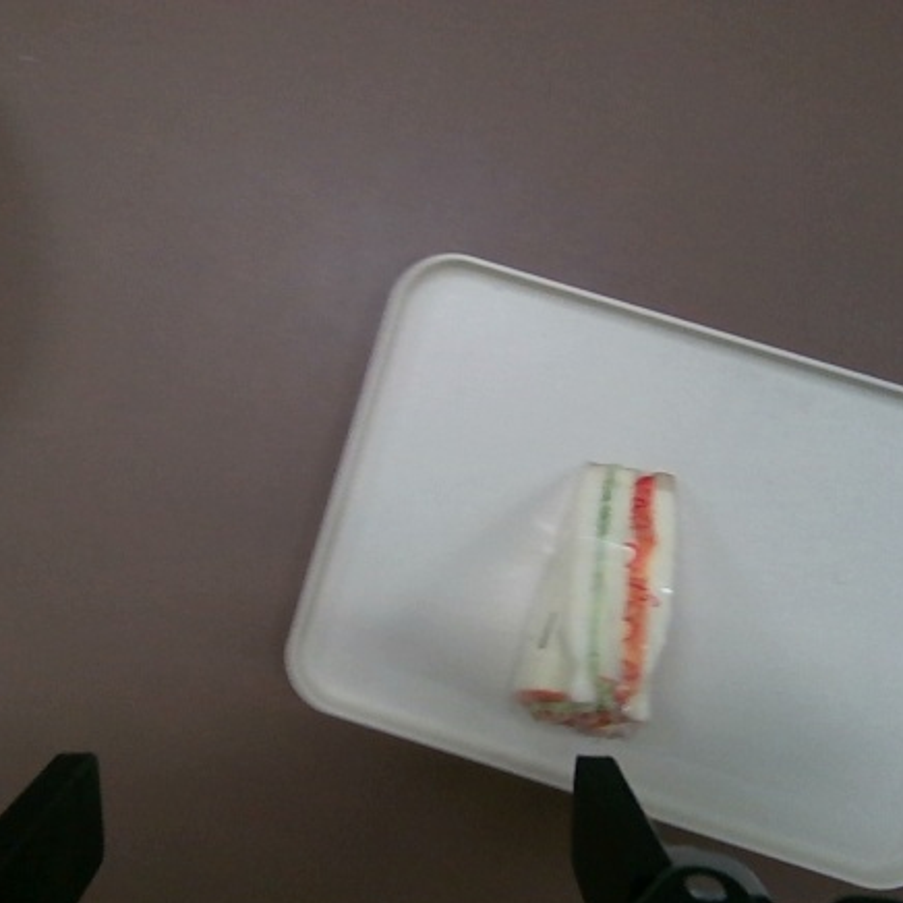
Which way to the tray at x=854, y=539 from the tool tip, left or right?
[a] left
[b] right
[b]
The tray at x=854, y=539: how far in front of the fingers, along the direction the hand points?
[a] 269 mm
[b] 390 mm
[c] 825 mm
[d] 567 mm
[a]
